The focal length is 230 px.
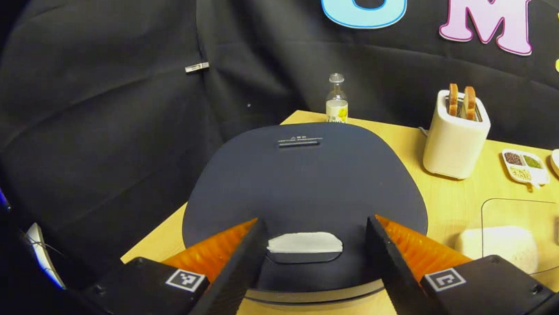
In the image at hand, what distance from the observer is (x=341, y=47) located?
61.3cm

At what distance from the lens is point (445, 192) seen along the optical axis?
1.188 ft

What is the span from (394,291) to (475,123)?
1.352 ft

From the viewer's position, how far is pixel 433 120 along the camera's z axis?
16.26 inches

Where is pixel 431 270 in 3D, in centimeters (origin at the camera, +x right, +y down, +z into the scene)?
(6.5, 6.4, 7.2)

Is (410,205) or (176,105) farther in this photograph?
(176,105)

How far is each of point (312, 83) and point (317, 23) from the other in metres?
0.25

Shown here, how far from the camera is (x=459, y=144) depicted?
0.34m

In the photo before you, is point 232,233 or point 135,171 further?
point 135,171

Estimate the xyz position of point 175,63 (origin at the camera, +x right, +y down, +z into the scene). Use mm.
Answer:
(-432, -398, 734)

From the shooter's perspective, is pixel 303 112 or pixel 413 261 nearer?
pixel 413 261

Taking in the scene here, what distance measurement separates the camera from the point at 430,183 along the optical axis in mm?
397

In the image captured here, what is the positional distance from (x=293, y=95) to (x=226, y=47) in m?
0.37

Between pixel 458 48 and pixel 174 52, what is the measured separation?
3.307 ft

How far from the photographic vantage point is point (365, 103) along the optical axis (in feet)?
2.26

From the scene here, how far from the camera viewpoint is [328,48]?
2.085 feet

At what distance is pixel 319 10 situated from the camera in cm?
56.6
